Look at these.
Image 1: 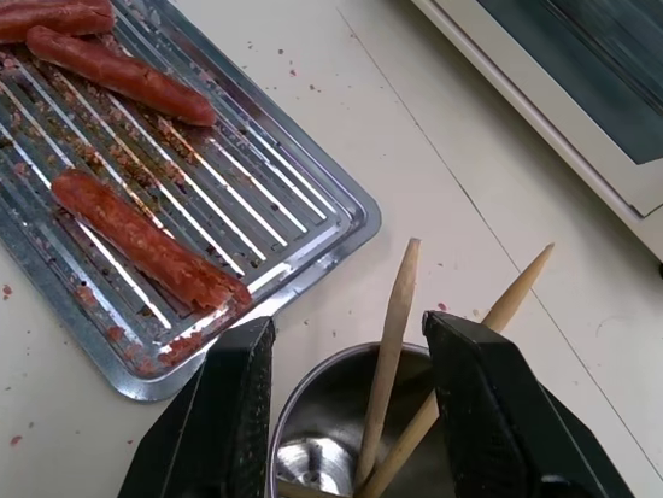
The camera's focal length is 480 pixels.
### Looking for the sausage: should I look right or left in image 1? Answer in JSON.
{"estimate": "left"}

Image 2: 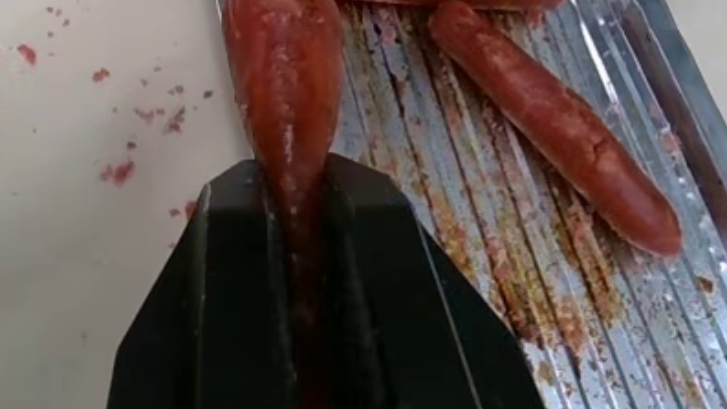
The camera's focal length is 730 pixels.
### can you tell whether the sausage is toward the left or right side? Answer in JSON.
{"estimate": "right"}

